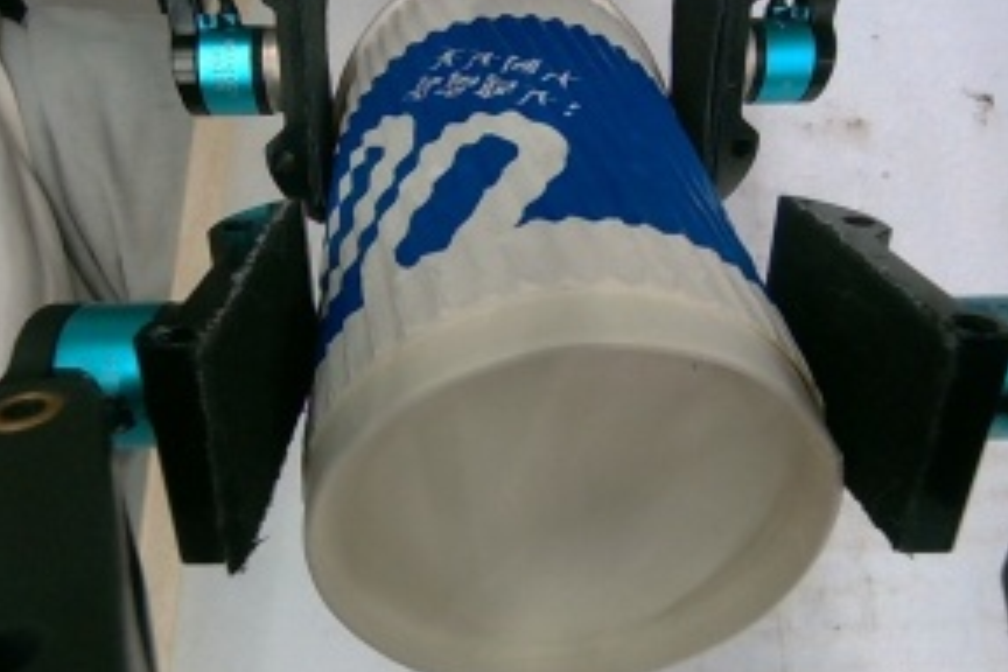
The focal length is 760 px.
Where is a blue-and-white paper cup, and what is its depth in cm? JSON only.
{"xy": [575, 460], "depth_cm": 7.6}
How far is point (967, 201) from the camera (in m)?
0.254
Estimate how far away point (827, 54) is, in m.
0.132
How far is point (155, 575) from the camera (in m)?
0.203
